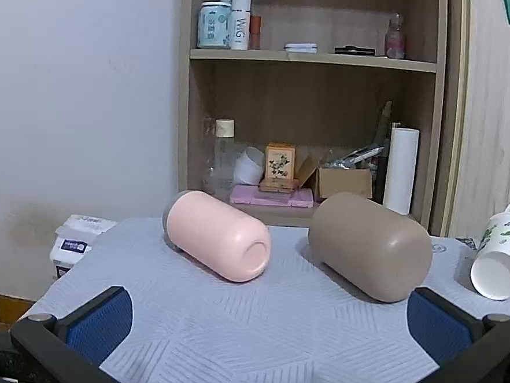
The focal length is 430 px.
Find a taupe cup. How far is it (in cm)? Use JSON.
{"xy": [370, 254], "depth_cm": 34.0}
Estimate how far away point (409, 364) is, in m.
0.27
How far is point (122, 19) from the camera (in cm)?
107.6
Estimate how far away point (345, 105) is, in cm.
102.2
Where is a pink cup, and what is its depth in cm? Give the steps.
Pixel: (218, 242)
Opposite edges: (203, 265), (233, 207)
Apparent size = √((233 - 203)² + (265 - 207)²) = 65 px
Real size ≈ 6.0 cm
Distance from the camera = focal length × real size / apparent size = 430 × 6.0 / 65 = 39.7 cm
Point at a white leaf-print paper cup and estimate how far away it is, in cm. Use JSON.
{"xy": [506, 264], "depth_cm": 34.2}
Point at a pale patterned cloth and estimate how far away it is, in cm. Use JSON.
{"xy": [260, 354], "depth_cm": 28.0}
